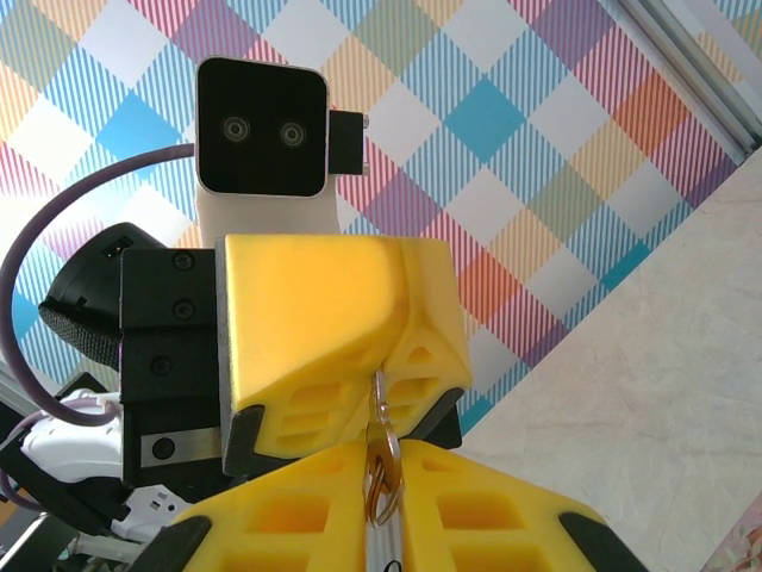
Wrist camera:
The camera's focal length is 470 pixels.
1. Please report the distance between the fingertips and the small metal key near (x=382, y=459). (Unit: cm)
1.2 cm
